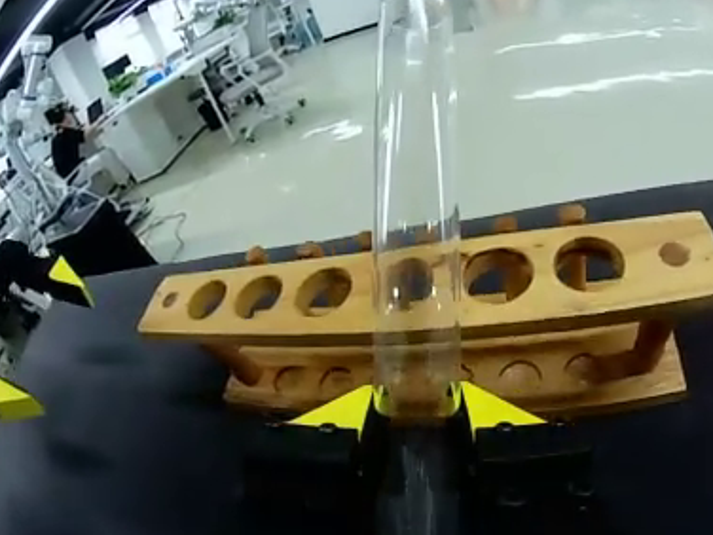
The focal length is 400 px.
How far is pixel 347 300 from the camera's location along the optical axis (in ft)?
0.438

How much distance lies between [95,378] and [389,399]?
330 mm

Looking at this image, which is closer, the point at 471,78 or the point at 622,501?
the point at 622,501

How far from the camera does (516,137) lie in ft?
5.777

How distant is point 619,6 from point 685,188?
13.282 feet

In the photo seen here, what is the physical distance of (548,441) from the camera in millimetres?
77

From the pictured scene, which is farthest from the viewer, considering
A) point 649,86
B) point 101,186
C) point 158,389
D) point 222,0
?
point 222,0

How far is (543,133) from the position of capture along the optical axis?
170.8cm

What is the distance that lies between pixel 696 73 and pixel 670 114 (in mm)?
692

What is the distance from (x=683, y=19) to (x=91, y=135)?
18.131 feet

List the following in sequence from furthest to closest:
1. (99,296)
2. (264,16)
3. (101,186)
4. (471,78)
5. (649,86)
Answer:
(101,186) > (264,16) > (471,78) > (649,86) > (99,296)

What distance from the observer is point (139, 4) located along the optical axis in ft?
16.113

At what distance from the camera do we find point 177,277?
0.187 m

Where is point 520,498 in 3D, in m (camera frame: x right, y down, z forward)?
(0.032, 0.050, 0.070)

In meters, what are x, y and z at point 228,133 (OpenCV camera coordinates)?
(-1.078, -1.060, 3.042)

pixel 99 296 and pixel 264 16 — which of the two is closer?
pixel 99 296

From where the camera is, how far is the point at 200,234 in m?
2.179

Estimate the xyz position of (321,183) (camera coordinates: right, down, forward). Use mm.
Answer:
(-188, -432, 2042)

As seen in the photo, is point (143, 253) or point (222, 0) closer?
point (143, 253)

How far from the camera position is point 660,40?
6.524ft

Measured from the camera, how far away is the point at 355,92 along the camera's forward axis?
9.382 ft

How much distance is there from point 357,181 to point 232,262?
1.668 m

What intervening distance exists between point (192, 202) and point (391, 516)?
9.053ft
